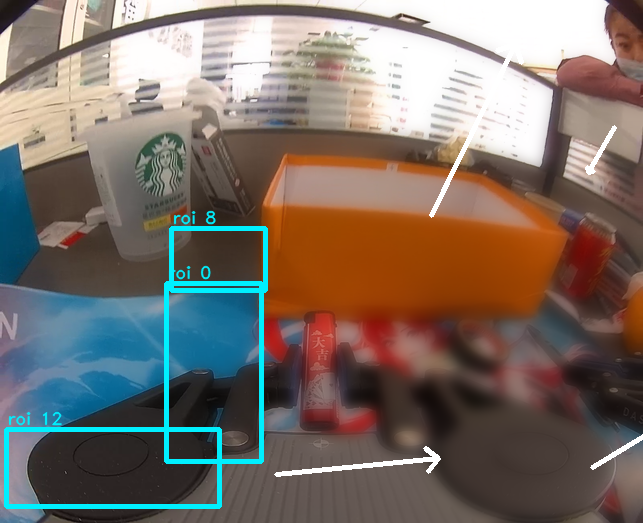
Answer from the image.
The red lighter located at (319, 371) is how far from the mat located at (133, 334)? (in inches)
7.6 in

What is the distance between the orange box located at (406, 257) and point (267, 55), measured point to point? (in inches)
15.7 in

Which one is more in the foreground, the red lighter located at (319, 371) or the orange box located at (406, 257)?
the red lighter

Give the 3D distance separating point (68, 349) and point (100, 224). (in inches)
12.6 in

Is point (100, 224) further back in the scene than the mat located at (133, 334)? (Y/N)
Y

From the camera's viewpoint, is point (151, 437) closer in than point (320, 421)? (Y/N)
Y

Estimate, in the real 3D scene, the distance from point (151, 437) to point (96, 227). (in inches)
20.2 in

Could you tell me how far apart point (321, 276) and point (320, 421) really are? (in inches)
5.3 in

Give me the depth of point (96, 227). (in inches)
16.0 in

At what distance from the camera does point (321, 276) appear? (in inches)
9.1 in

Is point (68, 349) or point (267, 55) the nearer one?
point (68, 349)

